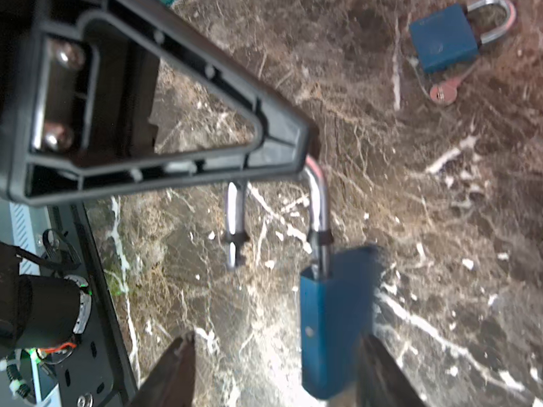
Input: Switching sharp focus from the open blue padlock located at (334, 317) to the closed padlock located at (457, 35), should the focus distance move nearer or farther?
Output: farther
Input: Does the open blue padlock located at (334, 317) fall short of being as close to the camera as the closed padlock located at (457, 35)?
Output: no
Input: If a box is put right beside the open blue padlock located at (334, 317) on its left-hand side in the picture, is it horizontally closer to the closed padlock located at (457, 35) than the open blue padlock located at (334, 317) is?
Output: no
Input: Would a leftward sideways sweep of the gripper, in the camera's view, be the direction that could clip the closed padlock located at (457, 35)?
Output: no
